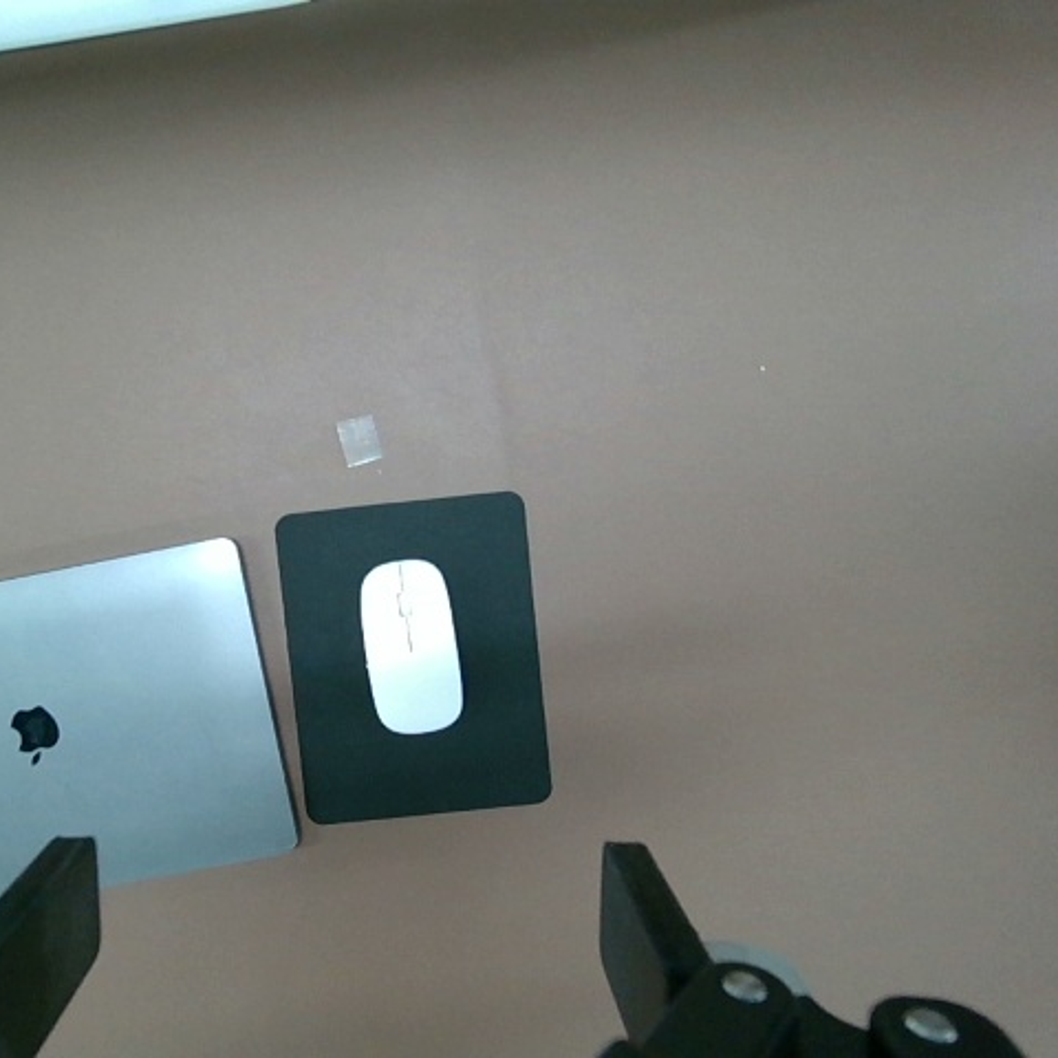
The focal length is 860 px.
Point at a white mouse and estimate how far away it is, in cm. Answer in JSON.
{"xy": [411, 644], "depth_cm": 54.3}
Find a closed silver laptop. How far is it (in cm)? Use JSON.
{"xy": [49, 730], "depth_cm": 55.6}
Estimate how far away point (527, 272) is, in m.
0.55
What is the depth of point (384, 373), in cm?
55.5
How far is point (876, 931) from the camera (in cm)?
56.9
